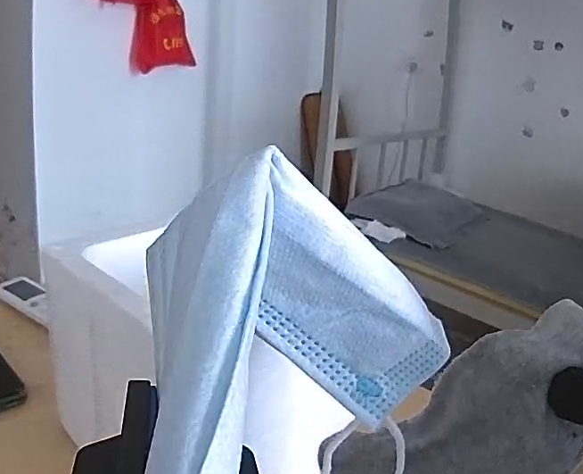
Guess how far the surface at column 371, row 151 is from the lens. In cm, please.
238.4 cm

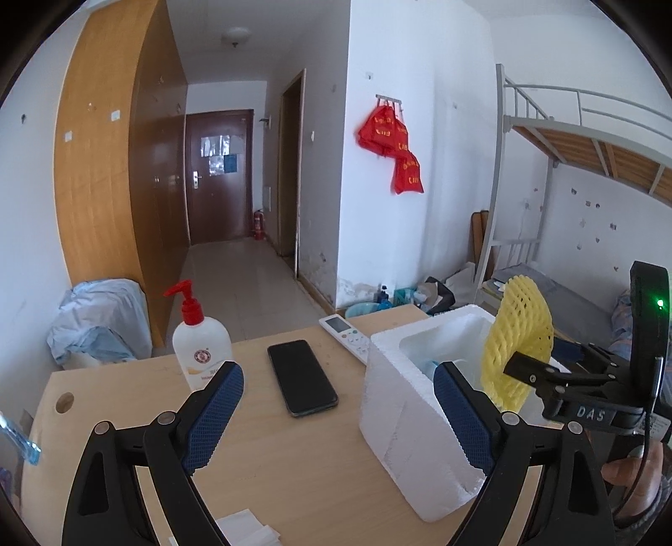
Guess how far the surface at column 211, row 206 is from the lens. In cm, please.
339.0 cm

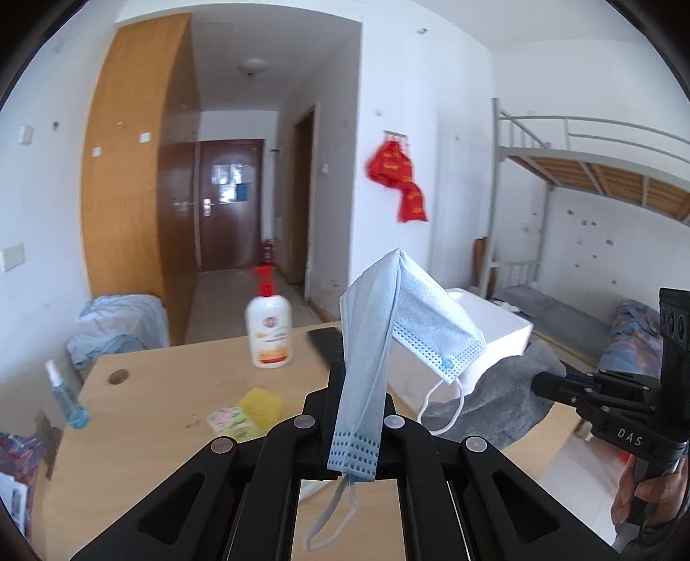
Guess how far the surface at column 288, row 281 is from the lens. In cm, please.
331.0 cm

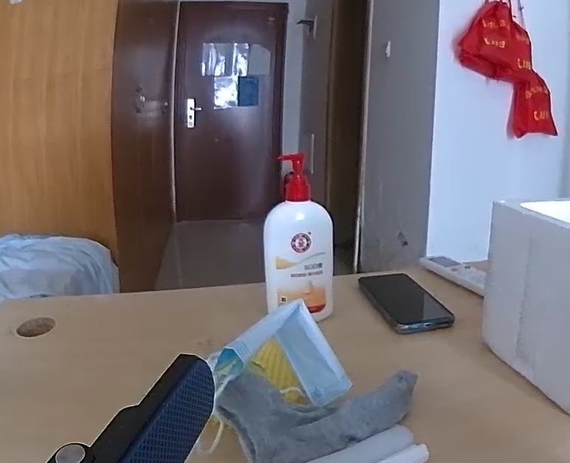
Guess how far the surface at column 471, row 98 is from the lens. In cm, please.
169.6 cm

